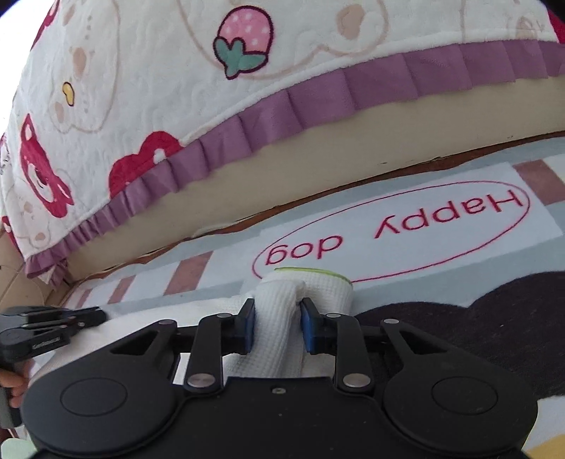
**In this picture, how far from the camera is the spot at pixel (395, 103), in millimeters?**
214

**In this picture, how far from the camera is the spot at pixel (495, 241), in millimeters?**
147

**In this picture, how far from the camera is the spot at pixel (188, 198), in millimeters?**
352

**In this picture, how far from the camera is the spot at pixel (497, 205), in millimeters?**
164

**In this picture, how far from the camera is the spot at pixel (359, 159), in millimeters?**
268

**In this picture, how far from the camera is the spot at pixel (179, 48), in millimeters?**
205

